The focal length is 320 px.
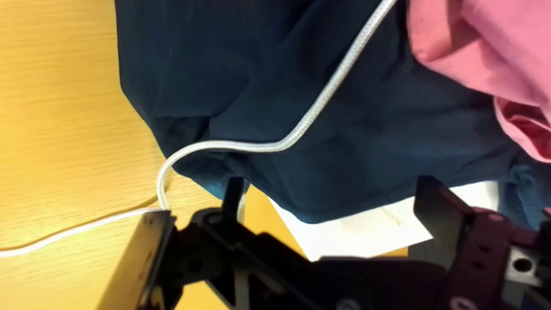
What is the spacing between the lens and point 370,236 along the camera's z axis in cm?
23.9

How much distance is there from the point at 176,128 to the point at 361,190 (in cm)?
16.6

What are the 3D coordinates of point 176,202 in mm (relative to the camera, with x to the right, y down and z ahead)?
(-110, 51, 353)

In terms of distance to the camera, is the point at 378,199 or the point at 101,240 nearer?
the point at 378,199

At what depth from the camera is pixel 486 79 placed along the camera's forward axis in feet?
0.599

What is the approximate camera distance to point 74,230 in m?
0.330

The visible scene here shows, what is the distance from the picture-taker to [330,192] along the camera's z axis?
0.686 feet

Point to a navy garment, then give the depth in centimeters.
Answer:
[240,77], 20.7 centimeters

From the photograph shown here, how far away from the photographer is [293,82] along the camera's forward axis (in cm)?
16.6

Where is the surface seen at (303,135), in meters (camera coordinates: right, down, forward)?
(0.016, -0.012, 0.180)

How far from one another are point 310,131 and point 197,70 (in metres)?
0.104

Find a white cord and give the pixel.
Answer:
(319, 108)

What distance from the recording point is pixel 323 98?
0.167 m

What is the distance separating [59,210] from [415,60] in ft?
1.151

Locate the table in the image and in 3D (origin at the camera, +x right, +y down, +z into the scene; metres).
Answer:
(55, 108), at (-0.205, -0.045, 0.295)

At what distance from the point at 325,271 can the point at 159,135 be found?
0.803ft

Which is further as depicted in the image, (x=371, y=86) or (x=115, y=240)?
(x=115, y=240)

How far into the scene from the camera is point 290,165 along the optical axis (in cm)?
20.2

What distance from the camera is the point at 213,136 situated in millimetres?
218

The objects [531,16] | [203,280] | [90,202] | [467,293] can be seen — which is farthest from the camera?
[90,202]
